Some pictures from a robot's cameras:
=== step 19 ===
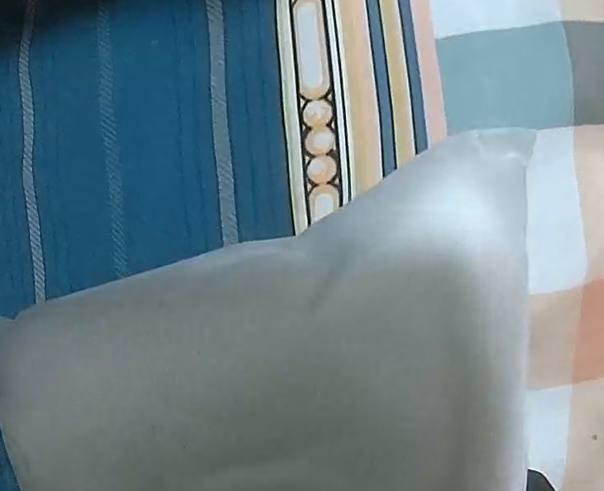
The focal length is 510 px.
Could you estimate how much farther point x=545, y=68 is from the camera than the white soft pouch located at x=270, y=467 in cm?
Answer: 6 cm
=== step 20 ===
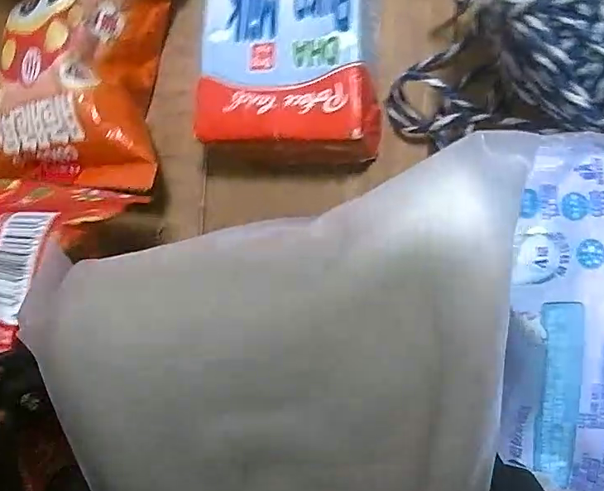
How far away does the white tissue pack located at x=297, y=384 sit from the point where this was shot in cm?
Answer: 8 cm
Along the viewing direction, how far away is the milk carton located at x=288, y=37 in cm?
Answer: 12 cm
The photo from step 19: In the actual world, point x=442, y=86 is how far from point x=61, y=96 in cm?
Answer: 12 cm
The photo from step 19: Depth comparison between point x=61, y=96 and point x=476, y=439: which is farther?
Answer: Point x=61, y=96
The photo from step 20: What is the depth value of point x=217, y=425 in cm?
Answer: 8 cm
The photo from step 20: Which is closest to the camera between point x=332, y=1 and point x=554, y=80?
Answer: Point x=554, y=80
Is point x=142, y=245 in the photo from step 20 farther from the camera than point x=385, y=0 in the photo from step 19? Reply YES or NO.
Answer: YES
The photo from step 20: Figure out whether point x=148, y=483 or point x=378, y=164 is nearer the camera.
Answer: Point x=148, y=483
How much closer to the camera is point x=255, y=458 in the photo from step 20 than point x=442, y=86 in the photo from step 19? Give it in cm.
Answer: 5 cm
